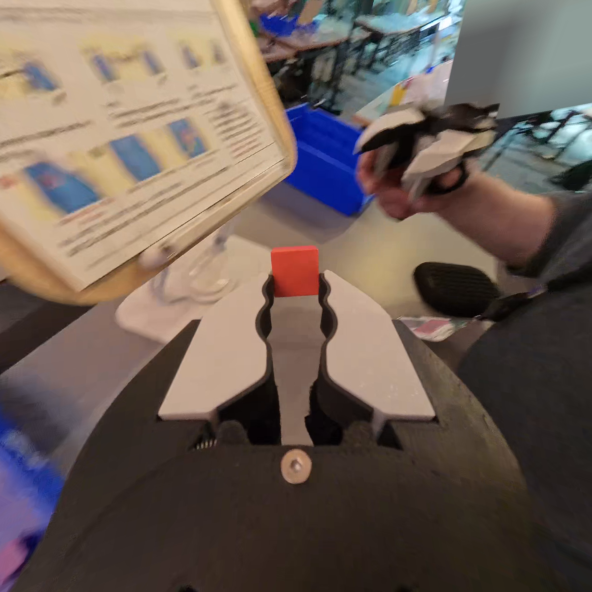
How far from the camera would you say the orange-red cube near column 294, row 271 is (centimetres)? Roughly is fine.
About 13 centimetres.
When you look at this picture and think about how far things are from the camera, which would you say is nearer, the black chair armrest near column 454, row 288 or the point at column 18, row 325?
The point at column 18, row 325.
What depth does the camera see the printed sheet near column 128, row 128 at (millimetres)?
About 200 millimetres.
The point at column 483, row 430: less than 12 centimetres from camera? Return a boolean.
True
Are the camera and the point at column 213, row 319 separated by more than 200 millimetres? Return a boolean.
False
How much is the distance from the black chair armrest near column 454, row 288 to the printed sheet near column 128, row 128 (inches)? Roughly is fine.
About 21 inches.
